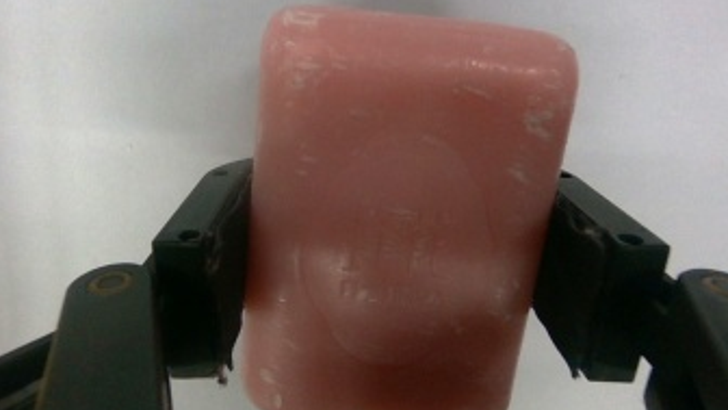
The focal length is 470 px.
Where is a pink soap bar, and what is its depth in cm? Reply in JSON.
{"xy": [417, 113], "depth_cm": 6.7}
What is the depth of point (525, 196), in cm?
7.0
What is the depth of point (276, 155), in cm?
7.0
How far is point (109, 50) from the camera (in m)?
0.114
